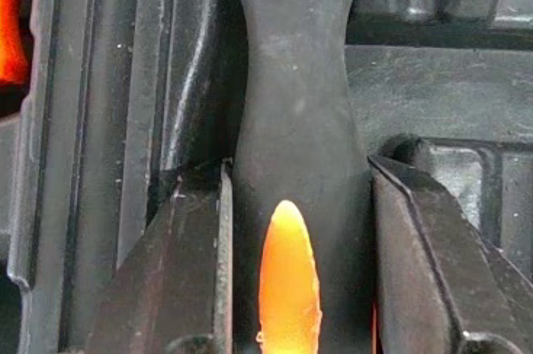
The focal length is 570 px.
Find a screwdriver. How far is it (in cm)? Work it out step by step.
Pixel: (301, 174)
Endpoints: (238, 138), (357, 137)
Apparent size = sqrt((357 - 238)^2 + (138 - 137)^2) = 119 px
Actual size ≈ 2.0 cm
Depth = focal length * actual size / apparent size = 570 * 2.0 / 119 = 9.6 cm
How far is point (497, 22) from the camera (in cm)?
9.9
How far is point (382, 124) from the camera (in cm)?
9.8
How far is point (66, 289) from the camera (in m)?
0.086
